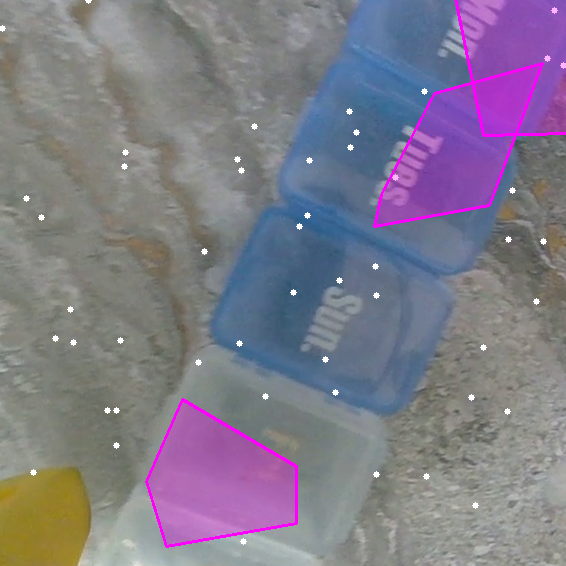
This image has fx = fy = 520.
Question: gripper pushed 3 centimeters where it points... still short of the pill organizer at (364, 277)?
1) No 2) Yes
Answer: 1

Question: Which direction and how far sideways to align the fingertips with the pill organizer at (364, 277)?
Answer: right: 0.4 centimeters

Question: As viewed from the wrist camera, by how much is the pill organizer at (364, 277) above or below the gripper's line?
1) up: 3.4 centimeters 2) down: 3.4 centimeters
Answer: 1

